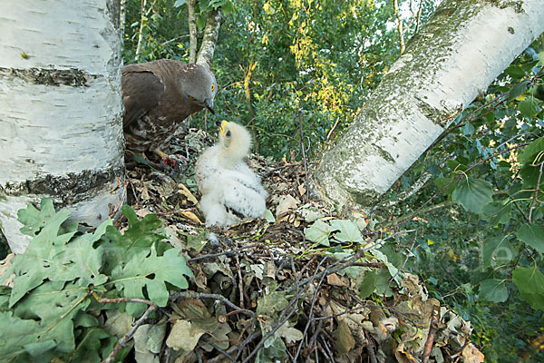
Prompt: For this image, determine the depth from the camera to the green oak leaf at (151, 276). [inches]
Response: Looking through the camera, the green oak leaf at (151, 276) is about 20.0 inches away.

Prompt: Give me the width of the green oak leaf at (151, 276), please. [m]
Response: To fit around the green oak leaf at (151, 276), the fingers should spread 0.072 meters.

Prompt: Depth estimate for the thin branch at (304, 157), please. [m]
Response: Relative to the camera, the thin branch at (304, 157) sits at a depth of 0.876 meters.

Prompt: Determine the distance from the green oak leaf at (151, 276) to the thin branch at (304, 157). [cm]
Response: The actual distance between the green oak leaf at (151, 276) and the thin branch at (304, 157) is close to 46.9 centimeters.

